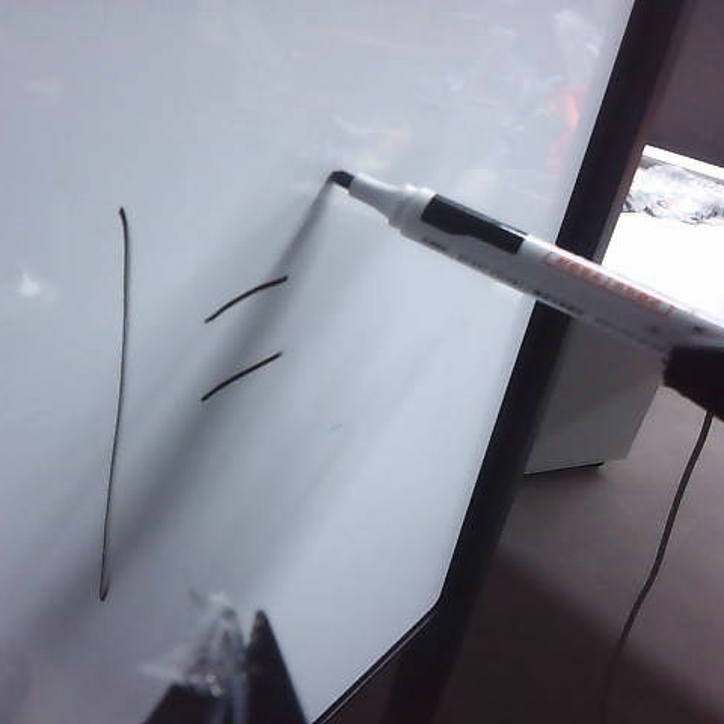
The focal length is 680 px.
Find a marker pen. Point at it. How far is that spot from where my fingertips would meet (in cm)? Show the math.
Where the fingertips would meet: at (239, 638), depth ≈ 9.5 cm
Marker pen: at (563, 279), depth ≈ 18.5 cm
Forward = object depth - fingertip depth = 18.5 - 9.5 = 9.0 cm
Right of the fingertips ≈ 7.8 cm
Down from the fingertips ≈ -6.1 cm
Total distance = sqrt(forward^2 + right^2 + down^2) = sqrt(9.0^2 + 7.8^2 + (-6.1)^2) = 13.4 cm
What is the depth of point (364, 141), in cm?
21.1
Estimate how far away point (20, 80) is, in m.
0.13
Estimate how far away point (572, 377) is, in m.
1.54
